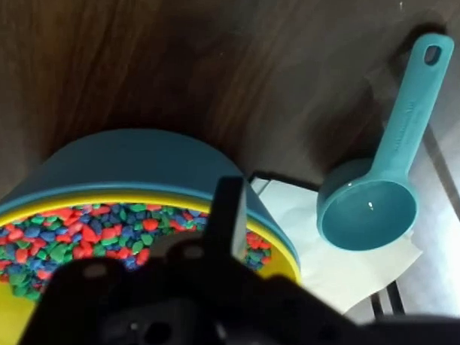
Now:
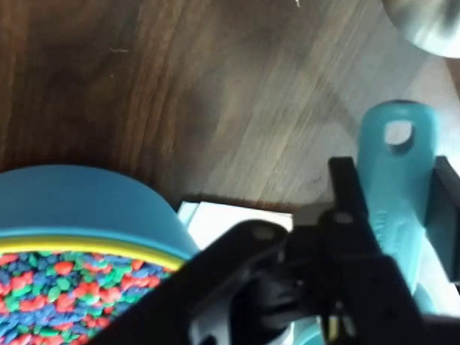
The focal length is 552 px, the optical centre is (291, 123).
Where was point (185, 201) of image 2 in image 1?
[257, 177]
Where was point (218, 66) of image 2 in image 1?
[316, 56]
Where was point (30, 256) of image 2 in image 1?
[121, 210]
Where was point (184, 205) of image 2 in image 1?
[255, 180]
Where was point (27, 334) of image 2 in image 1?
hidden
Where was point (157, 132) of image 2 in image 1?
[248, 110]
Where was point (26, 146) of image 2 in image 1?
[130, 109]
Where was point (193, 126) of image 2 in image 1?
[281, 108]
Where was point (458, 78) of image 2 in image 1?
out of view
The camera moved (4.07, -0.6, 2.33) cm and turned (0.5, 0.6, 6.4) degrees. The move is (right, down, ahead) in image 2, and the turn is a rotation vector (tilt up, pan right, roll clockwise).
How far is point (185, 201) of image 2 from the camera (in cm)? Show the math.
Match in image 1: (257, 177)
Lens distortion: small
With the camera's turn undone = (257, 177) rotated by (-0.5, -0.6, -6.4) degrees = (258, 186)
Shift in x = 258 - 185 = 73 px
Pixels from centre = 258 - 291 = -33 px
Depth = (focal length · move right - pixels from centre · move ahead) / shift = (552 · 4.07 - (-33) · 2.33) / 73 = (2246.64 - (-76.89)) / 73 = 2323.53 / 73 = 31.8 cm
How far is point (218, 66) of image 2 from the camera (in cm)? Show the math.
Match in image 1: (316, 56)
Lens distortion: small
With the camera's turn undone = (316, 56) rotated by (-0.5, -0.6, -6.4) degrees = (303, 59)
Shift in x = 303 - 218 = 85 px
Pixels from centre = 303 - 291 = 12 px
Depth = (focal length · move right - pixels from centre · move ahead) / shift = (552 · 4.07 - 12 · 2.33) / 85 = (2246.64 - 27.96) / 85 = 2218.68 / 85 = 26.1 cm
